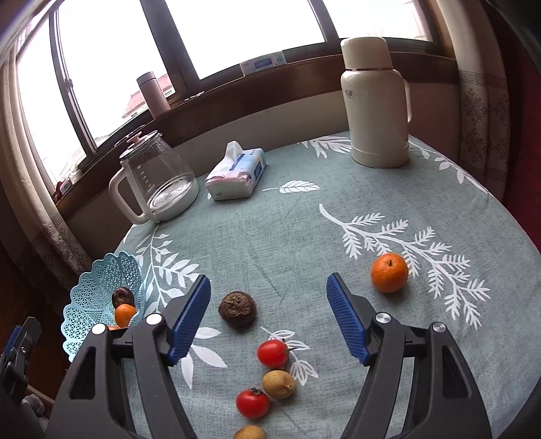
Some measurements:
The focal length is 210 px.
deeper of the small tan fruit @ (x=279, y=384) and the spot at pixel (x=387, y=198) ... the spot at pixel (x=387, y=198)
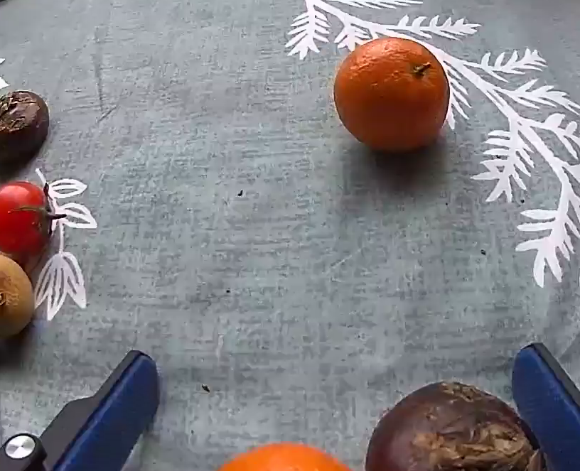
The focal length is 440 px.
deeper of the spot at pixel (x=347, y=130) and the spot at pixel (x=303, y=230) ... the spot at pixel (x=347, y=130)
